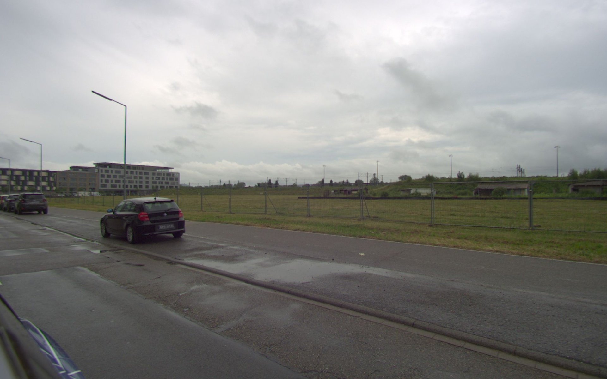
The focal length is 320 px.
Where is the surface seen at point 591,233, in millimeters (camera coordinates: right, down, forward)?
(10175, 1520, 10972)

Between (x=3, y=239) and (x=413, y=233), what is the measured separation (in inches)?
591

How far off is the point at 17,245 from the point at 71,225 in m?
7.27

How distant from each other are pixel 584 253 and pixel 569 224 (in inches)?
303

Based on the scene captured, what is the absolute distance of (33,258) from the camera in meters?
7.82

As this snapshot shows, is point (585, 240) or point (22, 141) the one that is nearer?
point (585, 240)

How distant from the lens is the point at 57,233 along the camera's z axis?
14.0 metres

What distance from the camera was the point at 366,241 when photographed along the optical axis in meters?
9.78

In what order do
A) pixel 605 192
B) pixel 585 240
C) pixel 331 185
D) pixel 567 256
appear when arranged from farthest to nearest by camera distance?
pixel 605 192, pixel 331 185, pixel 585 240, pixel 567 256

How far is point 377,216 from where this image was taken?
18.7 m

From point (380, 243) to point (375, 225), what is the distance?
3699mm

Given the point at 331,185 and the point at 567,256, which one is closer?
the point at 567,256

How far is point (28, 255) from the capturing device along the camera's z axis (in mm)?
8241

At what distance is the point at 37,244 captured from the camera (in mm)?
10473

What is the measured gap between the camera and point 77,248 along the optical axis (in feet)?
31.6

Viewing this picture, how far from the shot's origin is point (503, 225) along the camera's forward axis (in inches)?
544

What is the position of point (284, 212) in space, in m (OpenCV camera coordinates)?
(-1.14, 1.83, 24.59)

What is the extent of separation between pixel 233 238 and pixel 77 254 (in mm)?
4422

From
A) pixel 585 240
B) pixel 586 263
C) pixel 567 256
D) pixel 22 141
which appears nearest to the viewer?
pixel 586 263

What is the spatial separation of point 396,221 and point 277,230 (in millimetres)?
6759

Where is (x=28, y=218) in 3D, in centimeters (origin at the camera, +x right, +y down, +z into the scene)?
(-1932, 208, 2252)

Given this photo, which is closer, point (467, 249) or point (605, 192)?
point (467, 249)

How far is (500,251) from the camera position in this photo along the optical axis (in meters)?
7.96
